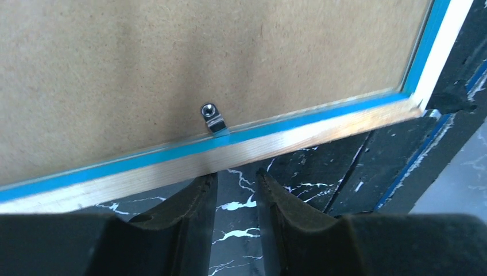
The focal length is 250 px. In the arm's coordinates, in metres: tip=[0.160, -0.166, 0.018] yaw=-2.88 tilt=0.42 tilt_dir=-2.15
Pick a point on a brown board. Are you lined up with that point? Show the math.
Brown board: pixel (115, 66)
Where the gripper would land: (233, 166)
Gap right in the picture: about -0.050 m
Gap up in the picture: about 0.067 m
Picture right, in the arm's axes = (cos(yaw), sin(yaw)) = (cos(-2.88), sin(-2.88)) = (-0.966, -0.259)
Picture up, in the arm's axes = (-sin(yaw), cos(yaw)) = (0.259, -0.966)
Move = gap right * picture right + gap up * picture up = -0.050 * (-0.966, -0.259) + 0.067 * (0.259, -0.966) = (0.066, -0.052) m
Target = tip + move = (0.160, -0.166) + (0.066, -0.052) = (0.226, -0.218) m
Length of the move = sqrt(0.066^2 + (-0.052)^2) = 0.084 m
Lined up (within 0.02 m)? 0.084 >= 0.02, so no
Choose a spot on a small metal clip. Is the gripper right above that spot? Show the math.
Small metal clip: pixel (212, 116)
Where the gripper would land: (233, 166)
Gap right in the picture: about -0.011 m
Gap up in the picture: about 0.038 m
Picture right, in the arm's axes = (cos(yaw), sin(yaw)) = (cos(-2.88), sin(-2.88)) = (-0.966, -0.259)
Picture up, in the arm's axes = (-sin(yaw), cos(yaw)) = (0.259, -0.966)
Move = gap right * picture right + gap up * picture up = -0.011 * (-0.966, -0.259) + 0.038 * (0.259, -0.966) = (0.020, -0.034) m
Target = tip + move = (0.160, -0.166) + (0.020, -0.034) = (0.180, -0.200) m
Length of the move = sqrt(0.020^2 + (-0.034)^2) = 0.039 m
Lined up (within 0.02 m)? 0.039 >= 0.02, so no
